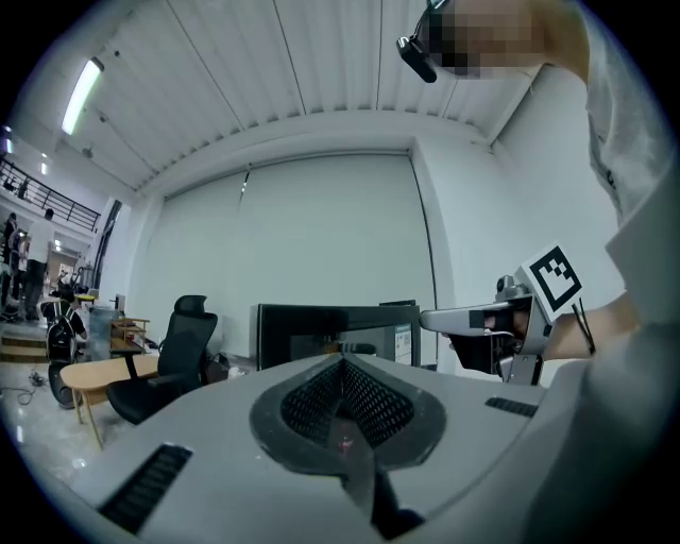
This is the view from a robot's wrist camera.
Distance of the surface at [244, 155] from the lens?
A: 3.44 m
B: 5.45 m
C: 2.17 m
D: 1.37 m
D
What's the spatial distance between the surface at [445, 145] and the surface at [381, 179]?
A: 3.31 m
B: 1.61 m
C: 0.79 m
C
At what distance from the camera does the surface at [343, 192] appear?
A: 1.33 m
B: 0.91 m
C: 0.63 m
A
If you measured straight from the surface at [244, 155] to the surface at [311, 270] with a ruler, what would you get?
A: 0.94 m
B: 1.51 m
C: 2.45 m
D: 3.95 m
B
